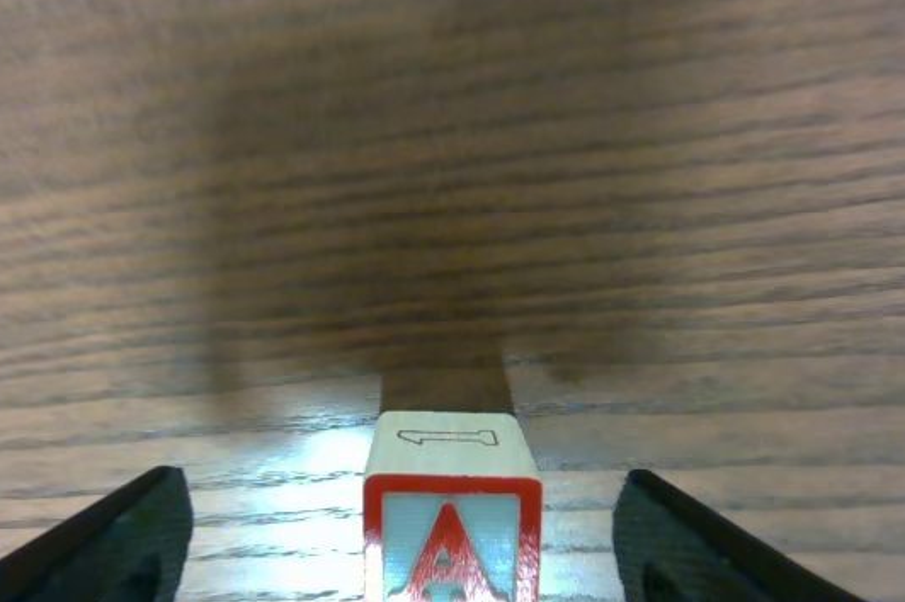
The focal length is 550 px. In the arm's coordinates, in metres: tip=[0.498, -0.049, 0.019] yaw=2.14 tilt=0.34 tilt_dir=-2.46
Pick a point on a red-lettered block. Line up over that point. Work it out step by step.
Red-lettered block: pixel (451, 488)
Where the gripper would land: (391, 497)
Gap right in the picture: about 0.010 m
Gap up in the picture: about 0.004 m
Picture right, in the arm's axes = (cos(yaw), sin(yaw)) = (cos(2.14), sin(2.14)) = (-0.539, 0.842)
Picture up, in the arm's axes = (-sin(yaw), cos(yaw)) = (-0.842, -0.539)
Move = gap right * picture right + gap up * picture up = 0.010 * (-0.539, 0.842) + 0.004 * (-0.842, -0.539) = (-0.009, 0.006) m
Target = tip + move = (0.498, -0.049) + (-0.009, 0.006) = (0.489, -0.043) m
Length of the move = sqrt((-0.009)^2 + 0.006^2) = 0.011 m
Already lined up (within 0.02 m)? 0.011 < 0.02, so yes
